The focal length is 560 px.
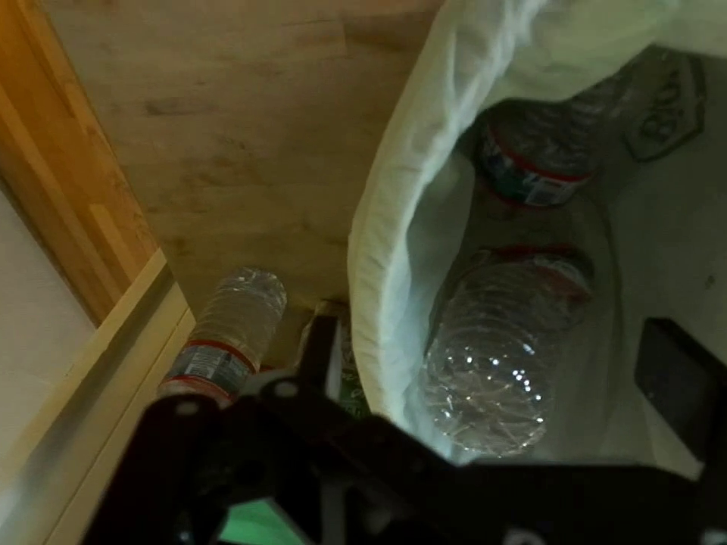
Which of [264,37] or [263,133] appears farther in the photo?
[263,133]

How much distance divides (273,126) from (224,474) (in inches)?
13.14

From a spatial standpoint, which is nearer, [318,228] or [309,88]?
[309,88]

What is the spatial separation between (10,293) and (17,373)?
0.253 meters

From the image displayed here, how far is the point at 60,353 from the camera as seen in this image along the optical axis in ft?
6.329

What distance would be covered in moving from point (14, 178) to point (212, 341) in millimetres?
1598

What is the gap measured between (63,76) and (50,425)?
1.040 metres

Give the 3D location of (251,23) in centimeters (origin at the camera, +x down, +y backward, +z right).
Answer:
(-16.2, -36.4, -7.3)

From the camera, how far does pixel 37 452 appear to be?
2.379 ft

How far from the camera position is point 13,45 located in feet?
4.621

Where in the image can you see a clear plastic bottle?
(491, 371)

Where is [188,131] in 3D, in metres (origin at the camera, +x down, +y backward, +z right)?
(-0.107, -0.425, -0.132)

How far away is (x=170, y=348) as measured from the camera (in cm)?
87.8

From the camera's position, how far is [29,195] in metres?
1.727

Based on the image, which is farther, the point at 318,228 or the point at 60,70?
the point at 60,70

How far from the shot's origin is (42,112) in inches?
59.96

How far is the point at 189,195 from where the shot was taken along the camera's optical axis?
18.30 inches

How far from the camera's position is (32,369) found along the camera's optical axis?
181.5cm

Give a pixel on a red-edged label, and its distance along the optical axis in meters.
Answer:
[538,166], 0.303 meters
